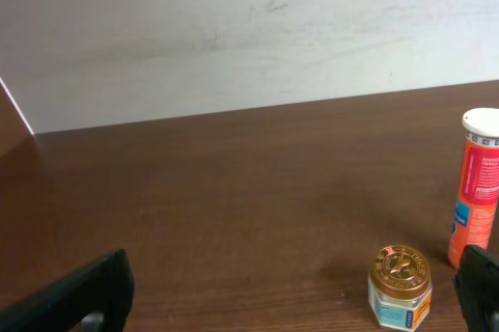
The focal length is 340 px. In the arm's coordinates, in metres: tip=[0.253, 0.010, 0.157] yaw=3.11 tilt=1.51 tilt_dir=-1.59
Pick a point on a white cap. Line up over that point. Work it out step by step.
White cap: at (489, 122)
Going straight down, the gripper lands: below the picture
Error right in the picture ≈ 0.122 m
Error up in the picture ≈ 0.133 m
Picture right, in the arm's axes = (cos(yaw), sin(yaw)) = (cos(3.11), sin(3.11)) = (-1.000, 0.032)
Picture up, in the arm's axes = (-sin(yaw), cos(yaw)) = (-0.032, -1.000)
Move = error right × picture right + error up × picture up = 0.122 × (-1.000, 0.032) + 0.133 × (-0.032, -1.000) = (-0.126, -0.129) m
Goal = tip + move = (0.253, 0.010) + (-0.126, -0.129) = (0.127, -0.119) m
Distance to move = √((-0.126)² + (-0.129)²) = 0.180 m
Lined up to begin with (within 0.02 m)? 0.180 ≥ 0.02, so no
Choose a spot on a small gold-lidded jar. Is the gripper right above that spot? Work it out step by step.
Small gold-lidded jar: at (398, 275)
Going straight down, the gripper lands: below the picture
Error right in the picture ≈ 0.053 m
Error up in the picture ≈ 0.085 m
Picture right, in the arm's axes = (cos(yaw), sin(yaw)) = (cos(3.11), sin(3.11)) = (-1.000, 0.032)
Picture up, in the arm's axes = (-sin(yaw), cos(yaw)) = (-0.032, -1.000)
Move = error right × picture right + error up × picture up = 0.053 × (-1.000, 0.032) + 0.085 × (-0.032, -1.000) = (-0.056, -0.083) m
Goal = tip + move = (0.253, 0.010) + (-0.056, -0.083) = (0.197, -0.073) m
Distance to move = √((-0.056)² + (-0.083)²) = 0.100 m
Lined up (within 0.02 m)? 0.100 ≥ 0.02, so no
